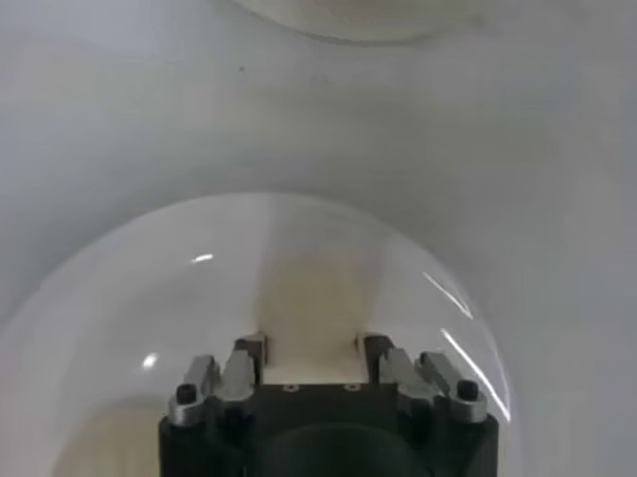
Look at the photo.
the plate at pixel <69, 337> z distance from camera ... 21.8cm.
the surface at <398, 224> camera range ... 26.0cm.
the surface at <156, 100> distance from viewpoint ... 23.4cm.
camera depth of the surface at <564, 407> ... 28.4cm.
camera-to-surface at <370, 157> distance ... 25.9cm.
